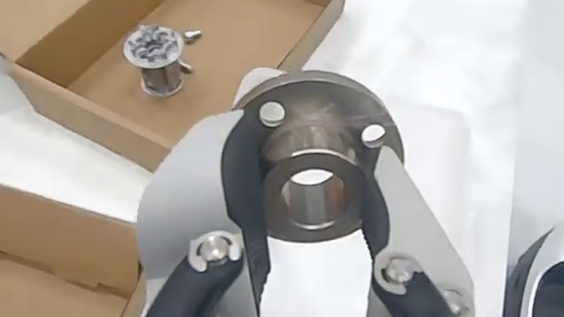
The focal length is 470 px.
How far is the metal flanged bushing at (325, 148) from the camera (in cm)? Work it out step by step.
Physical size ≈ 4.9 cm
Endpoints: (306, 71), (347, 234)
Apparent size = √((347 − 306)² + (234 − 71)²) = 168 px
Depth = focal length × physical size / apparent size = 470 × 4.9 / 168 = 13.7 cm
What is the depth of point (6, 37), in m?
0.433
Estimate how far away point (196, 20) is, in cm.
55.9
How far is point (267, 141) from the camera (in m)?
0.132
